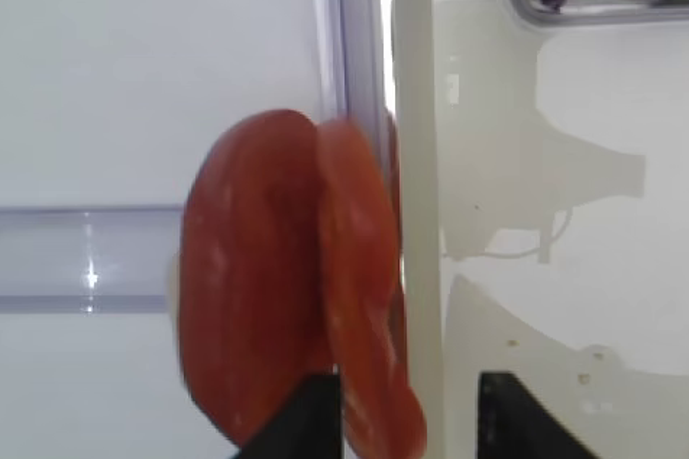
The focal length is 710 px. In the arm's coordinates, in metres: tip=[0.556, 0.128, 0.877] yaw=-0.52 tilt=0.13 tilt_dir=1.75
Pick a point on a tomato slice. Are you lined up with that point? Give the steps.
Tomato slice: at (361, 249)
Spot straight below the gripper: (432, 267)
Offset right in the picture ≈ -0.012 m
Offset up in the picture ≈ 0.022 m
Picture right, in the arm's axes = (cos(yaw), sin(yaw)) = (cos(-0.52), sin(-0.52)) = (0.868, -0.497)
Picture up, in the arm's axes = (-sin(yaw), cos(yaw)) = (0.497, 0.868)
Move = offset right · picture right + offset up · picture up = -0.012 · (0.868, -0.497) + 0.022 · (0.497, 0.868) = (0.001, 0.025) m
Target = tip + move = (0.556, 0.128) + (0.001, 0.025) = (0.557, 0.153) m
Length of the move = √(0.001² + 0.025²) = 0.025 m
Lined up (within 0.02 m)? 0.025 ≥ 0.02, so no
